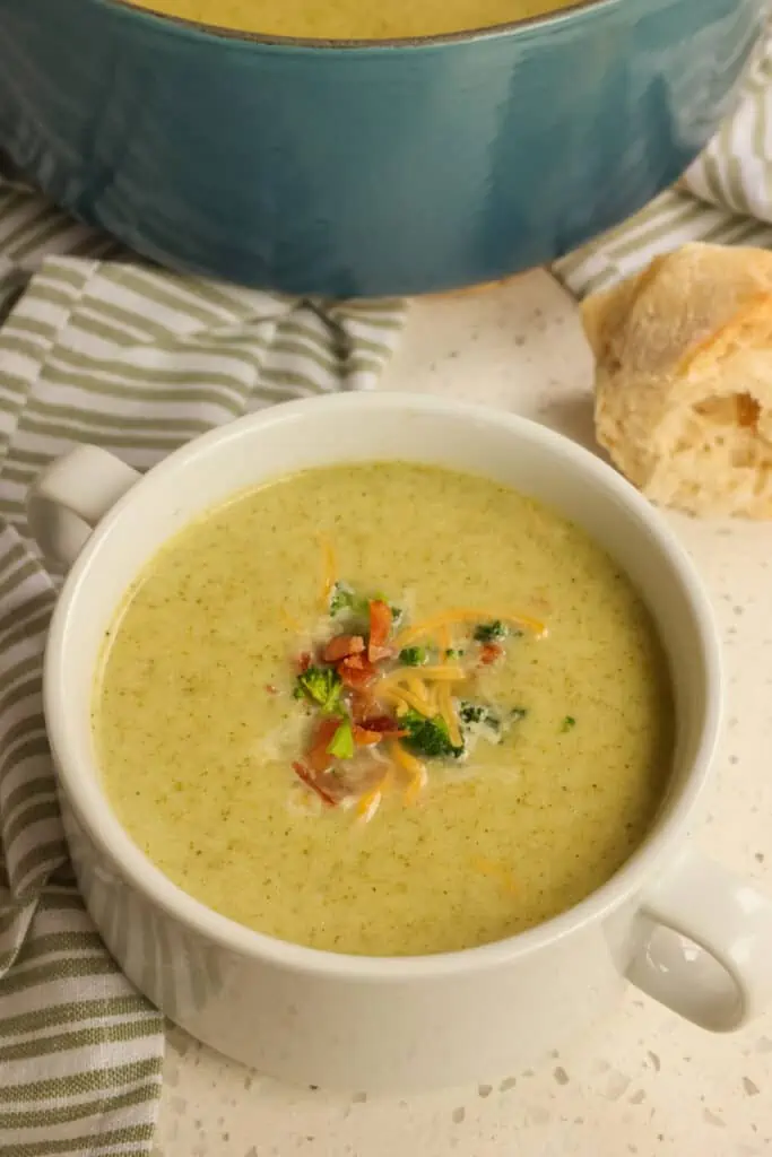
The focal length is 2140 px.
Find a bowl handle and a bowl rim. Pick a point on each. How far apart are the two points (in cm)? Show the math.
Bowl handle: pixel (75, 499), depth: about 42.3 cm
Bowl rim: pixel (367, 965), depth: about 35.9 cm
Difference in the image plane: about 9.9 cm
Depth difference = 42.3 - 35.9 = 6.4 cm
Total distance = sqrt(difference in the image plane^2 + depth difference^2) = sqrt(9.9^2 + 6.4^2) = 11.8 cm
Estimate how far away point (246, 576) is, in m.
0.438
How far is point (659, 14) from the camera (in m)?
0.447
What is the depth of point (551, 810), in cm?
39.9
